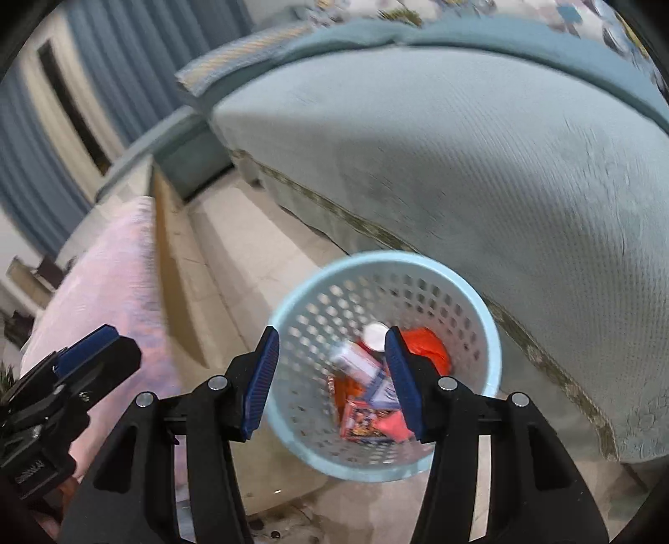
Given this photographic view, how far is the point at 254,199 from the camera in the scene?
1001 mm

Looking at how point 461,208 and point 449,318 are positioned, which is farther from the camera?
point 449,318

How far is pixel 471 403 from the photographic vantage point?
0.209 feet

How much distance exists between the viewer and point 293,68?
604 millimetres

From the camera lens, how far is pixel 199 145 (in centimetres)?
106.7

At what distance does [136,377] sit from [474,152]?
333mm

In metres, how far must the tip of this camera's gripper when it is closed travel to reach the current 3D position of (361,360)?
0.281

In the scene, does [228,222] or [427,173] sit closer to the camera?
[427,173]

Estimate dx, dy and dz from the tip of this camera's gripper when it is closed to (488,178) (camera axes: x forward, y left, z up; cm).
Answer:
(5.2, -13.1, 11.6)

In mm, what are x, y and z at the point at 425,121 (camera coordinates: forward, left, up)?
(218, -93, 153)

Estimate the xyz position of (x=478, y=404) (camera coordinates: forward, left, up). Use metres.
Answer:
(0.062, -0.044, -0.041)

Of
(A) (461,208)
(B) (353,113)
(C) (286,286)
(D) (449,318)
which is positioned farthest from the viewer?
(C) (286,286)

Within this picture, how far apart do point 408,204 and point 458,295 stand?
0.126m

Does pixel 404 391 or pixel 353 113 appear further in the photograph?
pixel 353 113

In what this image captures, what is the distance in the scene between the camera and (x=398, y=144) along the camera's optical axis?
0.798 feet

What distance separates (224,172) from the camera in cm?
130.9

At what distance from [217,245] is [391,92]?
2.689ft

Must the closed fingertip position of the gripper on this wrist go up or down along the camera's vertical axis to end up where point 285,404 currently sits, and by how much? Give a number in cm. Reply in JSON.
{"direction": "down", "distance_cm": 11.8}

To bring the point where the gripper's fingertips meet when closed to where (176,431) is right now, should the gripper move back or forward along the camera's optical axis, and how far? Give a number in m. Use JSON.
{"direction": "back", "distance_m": 0.069}

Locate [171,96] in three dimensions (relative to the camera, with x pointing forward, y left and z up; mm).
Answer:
(1453, 1361, 1468)

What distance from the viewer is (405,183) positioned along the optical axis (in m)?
0.280

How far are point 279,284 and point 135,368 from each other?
609mm

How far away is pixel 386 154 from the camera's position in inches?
10.47

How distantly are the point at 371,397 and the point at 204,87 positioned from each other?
3.907 ft

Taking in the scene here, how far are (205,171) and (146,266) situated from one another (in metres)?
1.189

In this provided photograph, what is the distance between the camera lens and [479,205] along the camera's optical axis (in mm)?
208

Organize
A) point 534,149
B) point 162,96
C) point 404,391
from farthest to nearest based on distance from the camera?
point 162,96
point 534,149
point 404,391
